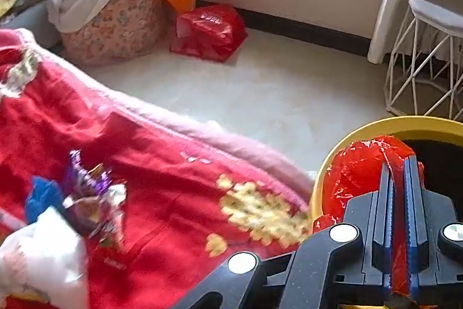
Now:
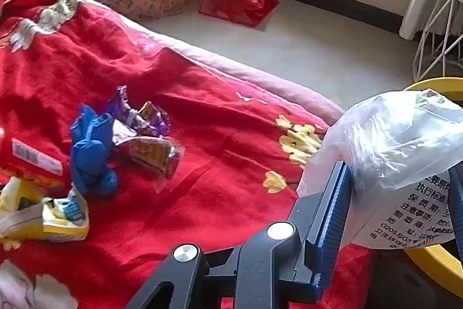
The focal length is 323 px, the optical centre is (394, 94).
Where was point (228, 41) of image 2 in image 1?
[198, 78]
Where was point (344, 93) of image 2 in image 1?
[315, 124]
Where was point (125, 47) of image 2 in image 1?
[80, 111]
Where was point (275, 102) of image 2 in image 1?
[219, 160]
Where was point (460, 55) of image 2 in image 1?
[432, 73]
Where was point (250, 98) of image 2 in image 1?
[194, 158]
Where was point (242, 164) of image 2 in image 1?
[186, 228]
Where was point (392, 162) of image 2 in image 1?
hidden
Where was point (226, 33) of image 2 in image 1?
[196, 70]
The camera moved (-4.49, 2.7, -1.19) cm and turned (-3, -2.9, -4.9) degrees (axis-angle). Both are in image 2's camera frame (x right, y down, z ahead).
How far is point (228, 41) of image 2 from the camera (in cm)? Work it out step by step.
Match in image 1: (198, 78)
Lens distortion: too large to triangulate
Depth by eye ≈ 114.4 cm
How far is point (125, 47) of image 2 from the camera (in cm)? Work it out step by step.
Match in image 1: (80, 111)
Lens distortion: too large to triangulate
Depth by eye ≈ 25.3 cm
